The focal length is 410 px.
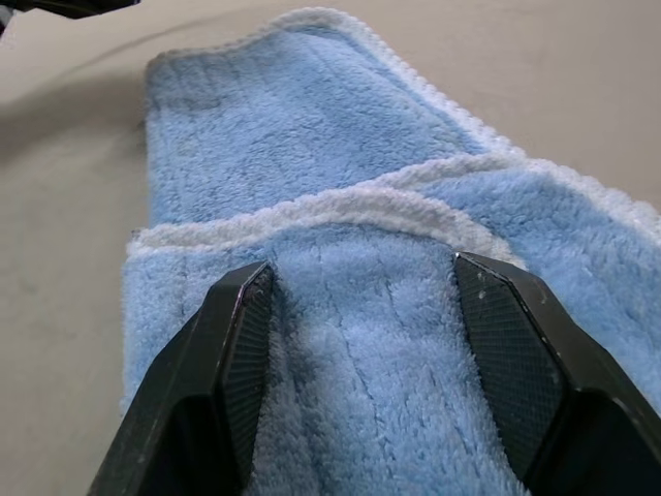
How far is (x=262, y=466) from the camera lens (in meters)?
0.078

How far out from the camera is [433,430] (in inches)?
2.98

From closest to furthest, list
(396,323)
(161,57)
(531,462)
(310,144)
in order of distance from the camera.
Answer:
(531,462) → (396,323) → (310,144) → (161,57)

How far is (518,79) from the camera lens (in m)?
0.164

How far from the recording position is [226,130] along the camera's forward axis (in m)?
0.151

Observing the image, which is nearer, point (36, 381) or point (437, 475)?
point (437, 475)

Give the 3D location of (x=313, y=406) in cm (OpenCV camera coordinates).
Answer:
(-0.2, 3.2, 8.1)

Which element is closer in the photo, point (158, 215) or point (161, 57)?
point (158, 215)

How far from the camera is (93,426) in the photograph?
9.5 centimetres

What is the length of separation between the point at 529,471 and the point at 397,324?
0.036 meters

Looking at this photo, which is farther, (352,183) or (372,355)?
(352,183)

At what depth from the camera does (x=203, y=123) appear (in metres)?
0.157

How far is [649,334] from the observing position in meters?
0.082

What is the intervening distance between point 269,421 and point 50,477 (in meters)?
0.053

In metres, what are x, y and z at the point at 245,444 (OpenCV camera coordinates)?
(-0.013, 0.033, 0.068)

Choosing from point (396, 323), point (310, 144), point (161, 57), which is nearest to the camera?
point (396, 323)

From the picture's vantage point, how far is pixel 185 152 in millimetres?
146

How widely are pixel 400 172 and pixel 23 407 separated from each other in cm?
11.7

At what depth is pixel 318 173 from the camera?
12.5cm

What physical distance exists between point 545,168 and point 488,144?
2.0 cm

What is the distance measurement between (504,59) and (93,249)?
7.24 inches

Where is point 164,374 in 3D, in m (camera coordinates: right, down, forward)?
(-0.025, 0.020, 0.063)

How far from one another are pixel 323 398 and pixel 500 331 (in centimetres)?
3.6
